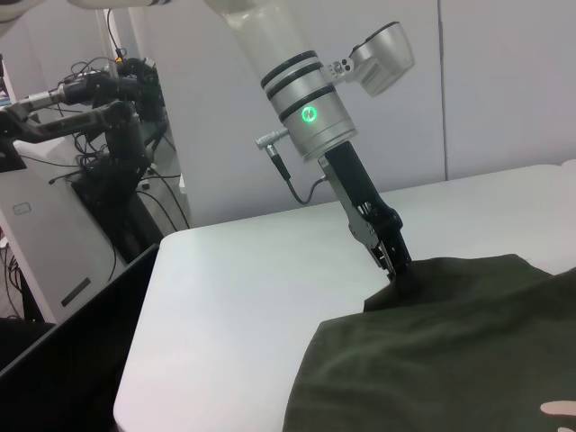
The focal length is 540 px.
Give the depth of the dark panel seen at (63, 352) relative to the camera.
Approx. 0.603 meters

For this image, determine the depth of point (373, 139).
Approx. 0.824 meters

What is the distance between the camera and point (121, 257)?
Approx. 1.874 meters

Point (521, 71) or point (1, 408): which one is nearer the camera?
Point (1, 408)

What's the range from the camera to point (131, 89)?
Approx. 1.587 meters

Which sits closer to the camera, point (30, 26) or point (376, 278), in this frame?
Point (376, 278)

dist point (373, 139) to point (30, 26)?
Approx. 3.434 meters

